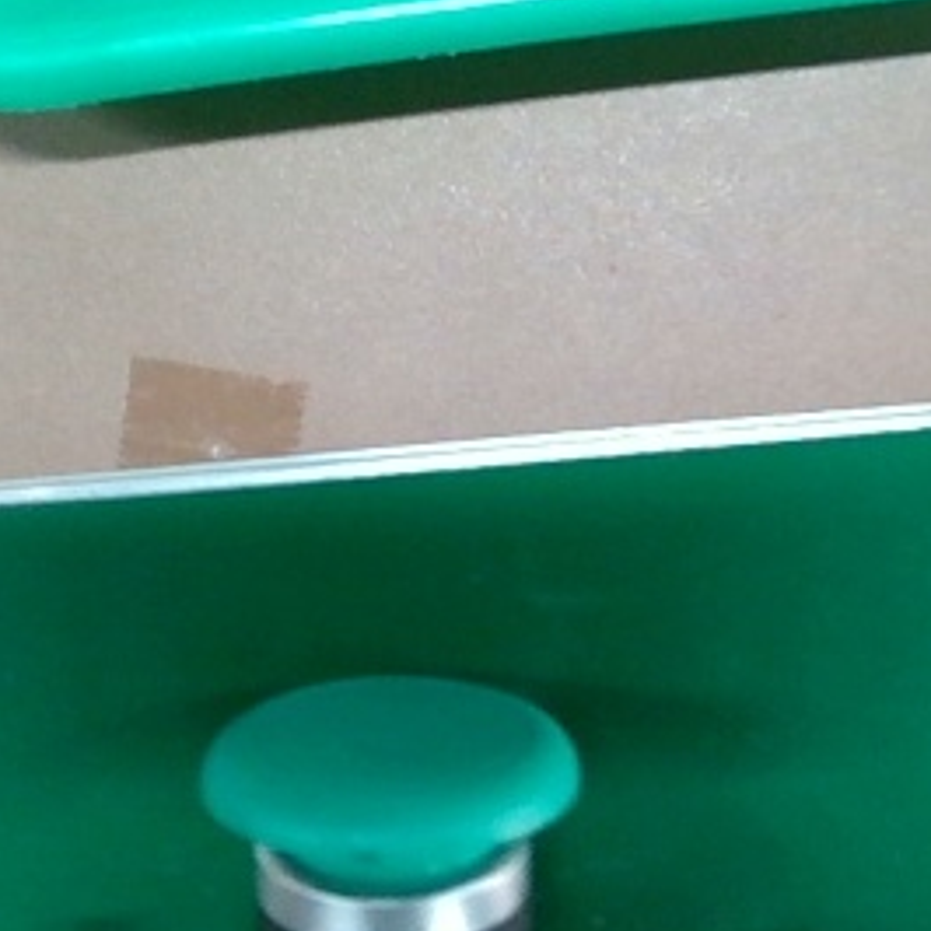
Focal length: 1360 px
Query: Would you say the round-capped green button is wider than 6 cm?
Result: No.
